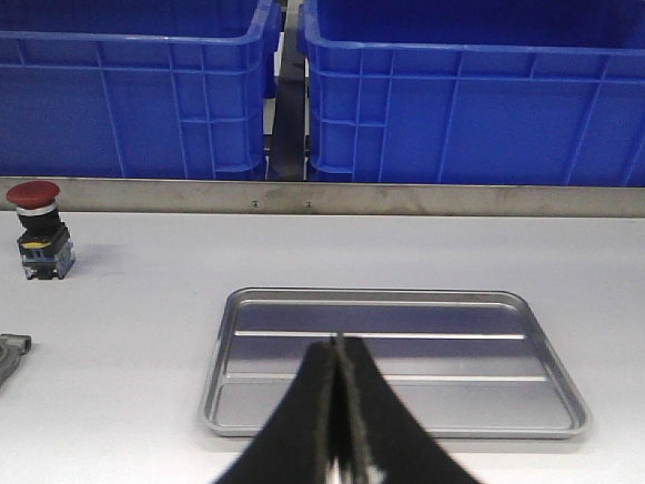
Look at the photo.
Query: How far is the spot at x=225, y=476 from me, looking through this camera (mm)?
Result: 70 millimeters
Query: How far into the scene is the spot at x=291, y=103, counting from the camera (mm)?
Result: 741 millimeters
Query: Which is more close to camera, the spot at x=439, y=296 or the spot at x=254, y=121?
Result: the spot at x=439, y=296
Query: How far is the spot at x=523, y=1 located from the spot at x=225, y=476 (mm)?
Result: 848 millimeters
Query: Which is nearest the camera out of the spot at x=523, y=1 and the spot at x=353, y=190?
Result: the spot at x=353, y=190
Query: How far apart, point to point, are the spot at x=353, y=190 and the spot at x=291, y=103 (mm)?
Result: 224 millimeters
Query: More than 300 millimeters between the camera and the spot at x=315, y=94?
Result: yes
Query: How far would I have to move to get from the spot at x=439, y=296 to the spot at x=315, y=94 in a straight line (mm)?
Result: 239 millimeters
